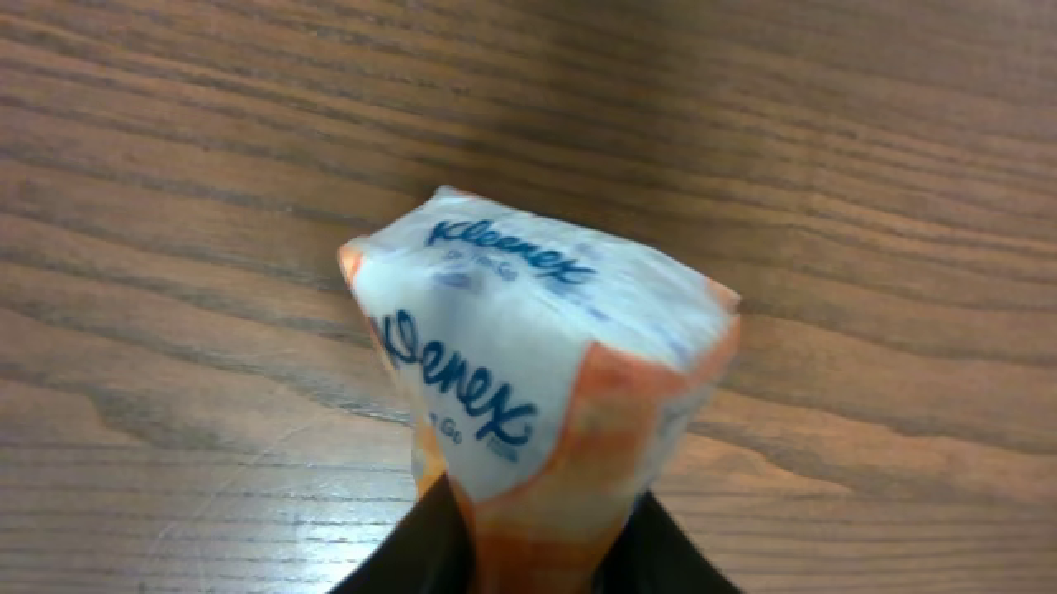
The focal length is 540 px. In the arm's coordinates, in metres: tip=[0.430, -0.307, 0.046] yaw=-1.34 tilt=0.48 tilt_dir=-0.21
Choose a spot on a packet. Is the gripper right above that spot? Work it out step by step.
Packet: pixel (555, 337)
Where the gripper would land: (527, 487)
Error right in the picture ~ 0.001 m
Error up in the picture ~ 0.027 m
Picture right, in the arm's axes = (cos(yaw), sin(yaw)) = (cos(-1.34), sin(-1.34)) = (0.229, -0.973)
Picture up, in the arm's axes = (-sin(yaw), cos(yaw)) = (0.973, 0.229)
Move = error right * picture right + error up * picture up = 0.001 * (0.229, -0.973) + 0.027 * (0.973, 0.229) = (0.026, 0.005) m
Target = tip + move = (0.430, -0.307) + (0.026, 0.005) = (0.456, -0.302) m
Distance to move = sqrt(0.026**2 + 0.005**2) = 0.026 m
Lined up (within 0.02 m)? 0.026 >= 0.02, so no
